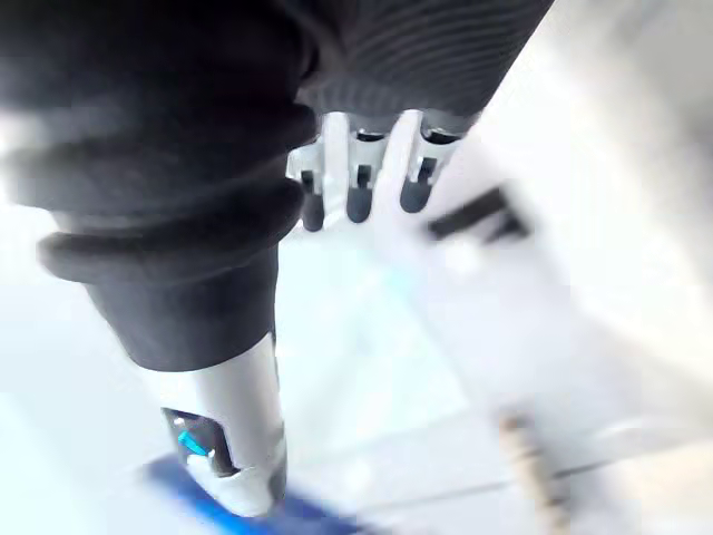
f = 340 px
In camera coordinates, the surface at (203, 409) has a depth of 7.6 cm.
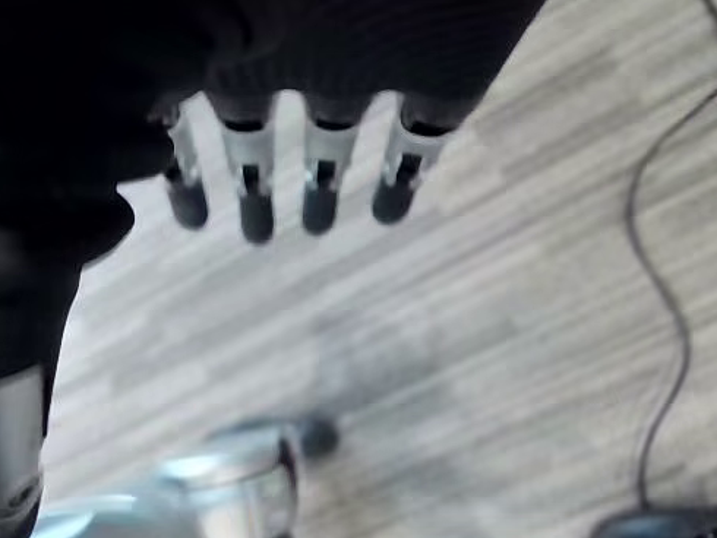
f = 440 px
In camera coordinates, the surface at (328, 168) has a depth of 16.9 cm.
